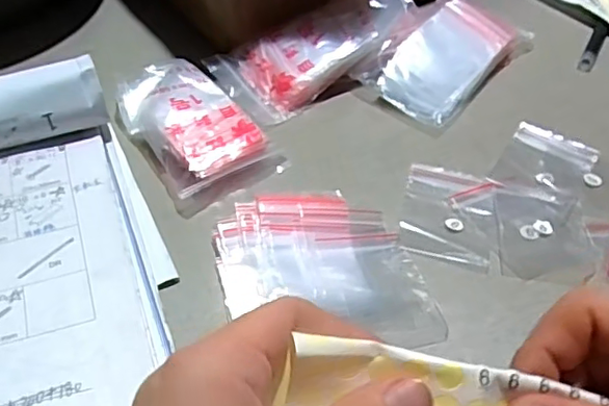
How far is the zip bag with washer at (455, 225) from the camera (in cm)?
33.8
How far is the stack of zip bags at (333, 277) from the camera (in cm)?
30.9
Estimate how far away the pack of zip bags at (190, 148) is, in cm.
37.3
